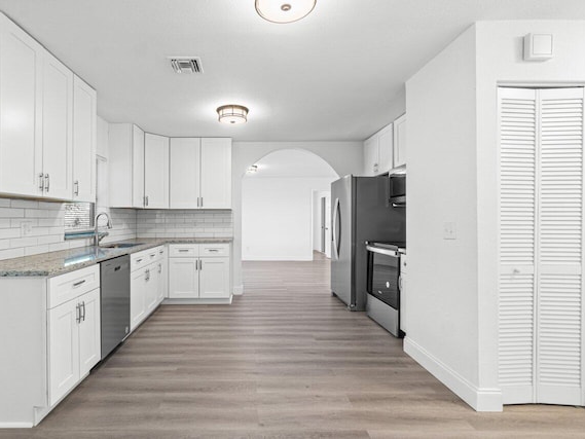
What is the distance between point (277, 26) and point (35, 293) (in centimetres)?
211

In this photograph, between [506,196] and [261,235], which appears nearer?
[506,196]

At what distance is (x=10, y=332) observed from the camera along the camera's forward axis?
201cm

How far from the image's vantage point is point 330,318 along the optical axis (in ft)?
13.9

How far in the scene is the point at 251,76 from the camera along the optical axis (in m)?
3.00

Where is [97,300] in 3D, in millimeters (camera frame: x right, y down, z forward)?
(-1449, 602, 2676)

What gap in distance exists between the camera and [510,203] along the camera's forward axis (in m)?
2.21

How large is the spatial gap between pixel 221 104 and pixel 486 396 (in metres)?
3.32

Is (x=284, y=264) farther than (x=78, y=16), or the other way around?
(x=284, y=264)

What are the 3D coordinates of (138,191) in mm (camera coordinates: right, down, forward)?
(-2016, -363, 4713)

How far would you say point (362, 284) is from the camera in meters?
4.55

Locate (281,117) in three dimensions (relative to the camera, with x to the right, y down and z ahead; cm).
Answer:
(-13, -119, 420)

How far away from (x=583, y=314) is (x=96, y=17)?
3.42 meters

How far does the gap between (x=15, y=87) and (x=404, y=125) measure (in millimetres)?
3369

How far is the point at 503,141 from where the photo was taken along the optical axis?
2.21 m

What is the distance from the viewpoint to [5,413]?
201cm

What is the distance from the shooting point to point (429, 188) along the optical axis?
273 cm

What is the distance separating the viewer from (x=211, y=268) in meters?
4.91

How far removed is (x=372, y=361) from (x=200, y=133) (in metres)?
3.64

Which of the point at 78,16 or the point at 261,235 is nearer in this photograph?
the point at 78,16

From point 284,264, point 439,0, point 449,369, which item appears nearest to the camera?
point 439,0

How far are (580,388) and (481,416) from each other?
2.19 ft

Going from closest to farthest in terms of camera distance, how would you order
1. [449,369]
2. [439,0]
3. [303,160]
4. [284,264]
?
[439,0]
[449,369]
[303,160]
[284,264]
